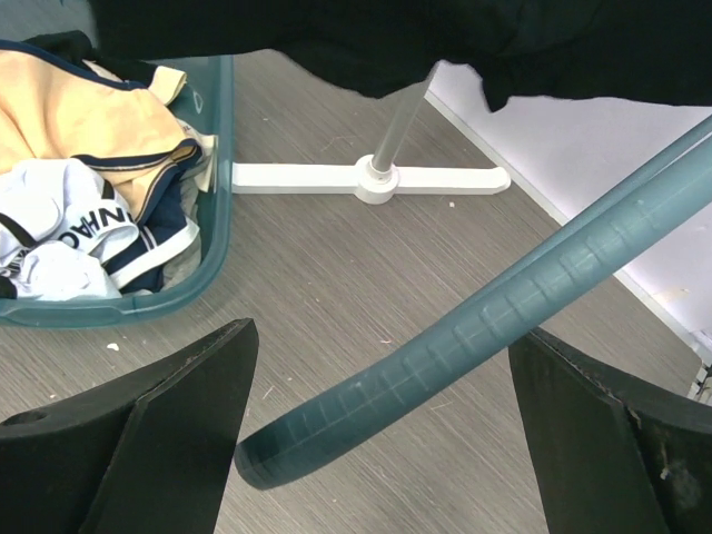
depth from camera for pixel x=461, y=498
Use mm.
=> 487 millimetres
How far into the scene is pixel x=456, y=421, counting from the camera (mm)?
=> 517 millimetres
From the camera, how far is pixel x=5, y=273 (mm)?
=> 413 millimetres
